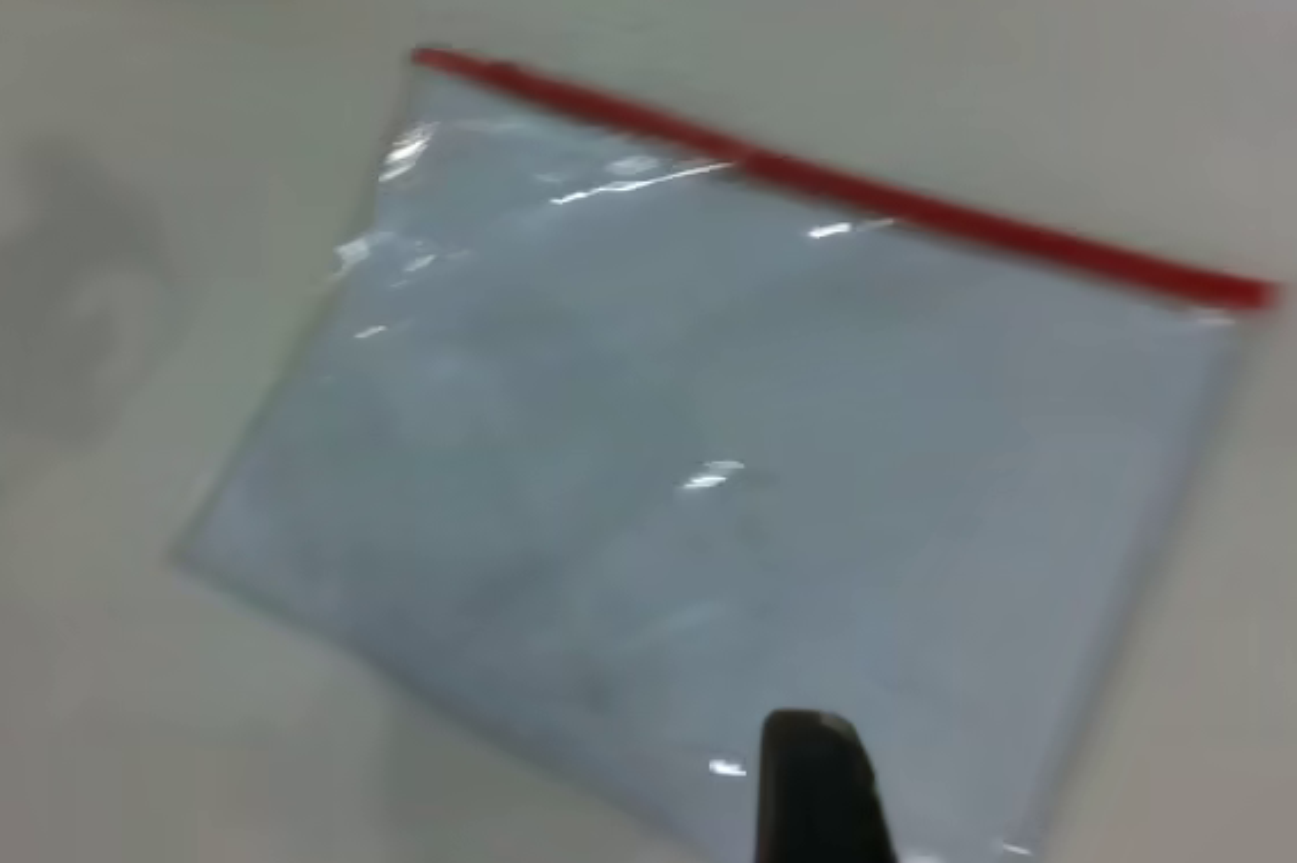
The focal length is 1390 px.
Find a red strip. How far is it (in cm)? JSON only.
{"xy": [1222, 290], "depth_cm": 42.2}
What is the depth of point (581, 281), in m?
0.505
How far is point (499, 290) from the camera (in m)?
0.516
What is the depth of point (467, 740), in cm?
45.6
